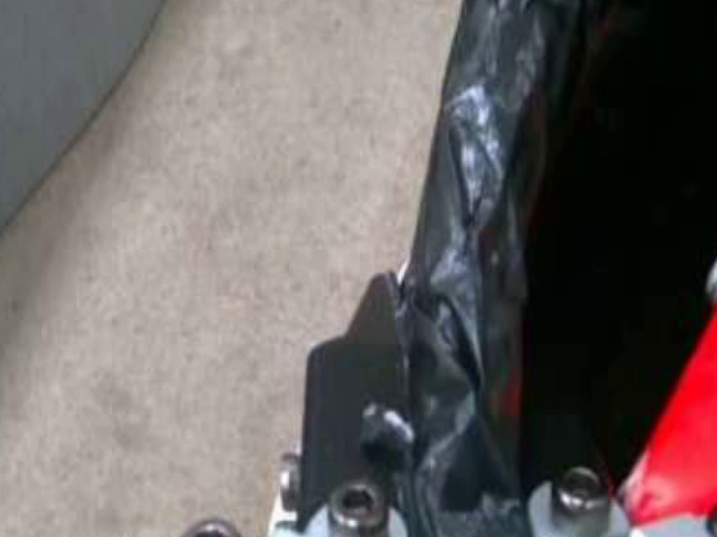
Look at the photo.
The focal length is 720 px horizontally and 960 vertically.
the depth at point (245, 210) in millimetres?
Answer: 609
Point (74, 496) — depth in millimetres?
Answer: 506
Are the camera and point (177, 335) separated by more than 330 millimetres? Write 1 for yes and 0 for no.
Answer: 1
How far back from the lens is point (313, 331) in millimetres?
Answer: 538
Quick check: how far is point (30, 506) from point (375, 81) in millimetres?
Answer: 386
